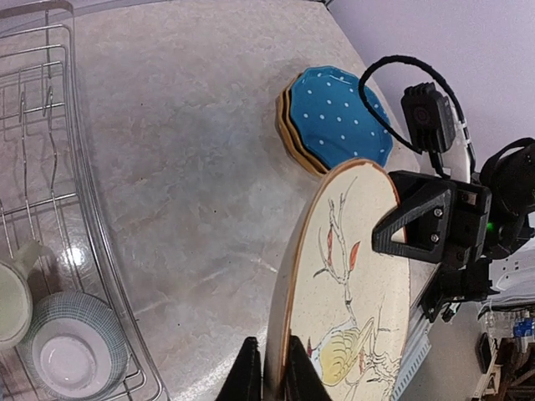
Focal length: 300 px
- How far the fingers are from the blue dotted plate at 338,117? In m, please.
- 0.422 m
